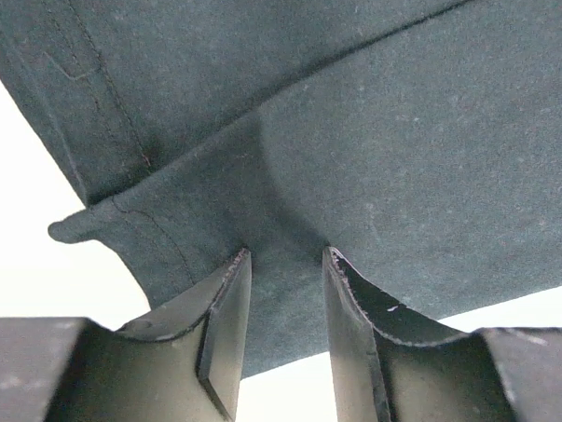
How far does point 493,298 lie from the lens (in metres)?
0.157

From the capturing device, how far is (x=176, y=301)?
9.2 cm

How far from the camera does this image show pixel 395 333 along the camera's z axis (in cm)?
6.8

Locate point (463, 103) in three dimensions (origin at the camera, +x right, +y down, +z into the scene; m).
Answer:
(0.062, -0.037, 0.123)

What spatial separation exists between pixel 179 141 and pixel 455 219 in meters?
0.109

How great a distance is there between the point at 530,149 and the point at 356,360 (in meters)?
0.109

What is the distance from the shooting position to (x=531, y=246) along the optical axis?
147 mm

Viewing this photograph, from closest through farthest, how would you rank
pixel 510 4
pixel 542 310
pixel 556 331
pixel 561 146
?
pixel 556 331 → pixel 510 4 → pixel 561 146 → pixel 542 310

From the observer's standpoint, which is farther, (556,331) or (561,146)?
(561,146)

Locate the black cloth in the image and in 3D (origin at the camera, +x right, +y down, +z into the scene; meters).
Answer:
(288,266), at (0.003, 0.023, 0.152)

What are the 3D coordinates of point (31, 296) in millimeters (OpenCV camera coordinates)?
(-108, 37, 157)

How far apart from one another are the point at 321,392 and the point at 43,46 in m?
0.189

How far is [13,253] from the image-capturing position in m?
0.146

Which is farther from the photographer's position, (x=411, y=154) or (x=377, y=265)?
(x=377, y=265)

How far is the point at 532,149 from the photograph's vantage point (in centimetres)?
13.2

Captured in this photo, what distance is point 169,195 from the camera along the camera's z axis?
5.36 inches

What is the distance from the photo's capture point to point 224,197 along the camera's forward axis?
13.8 centimetres
